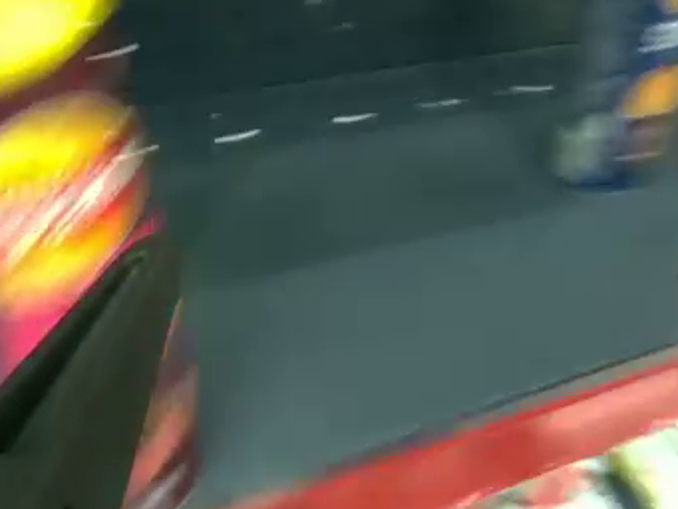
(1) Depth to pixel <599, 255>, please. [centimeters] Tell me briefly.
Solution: In camera coordinates, pixel <599, 255> has a depth of 40 cm.
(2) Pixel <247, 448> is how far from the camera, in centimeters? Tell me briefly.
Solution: Relative to the camera, pixel <247, 448> sits at a depth of 29 cm.
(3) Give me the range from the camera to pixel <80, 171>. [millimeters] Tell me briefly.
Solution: The z-distance from the camera to pixel <80, 171> is 187 mm.
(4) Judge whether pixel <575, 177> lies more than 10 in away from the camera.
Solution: yes
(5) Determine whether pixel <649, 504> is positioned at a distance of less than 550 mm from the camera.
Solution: no
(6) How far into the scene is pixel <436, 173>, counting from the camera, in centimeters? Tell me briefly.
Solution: Seen from the camera, pixel <436, 173> lies at a depth of 47 cm.
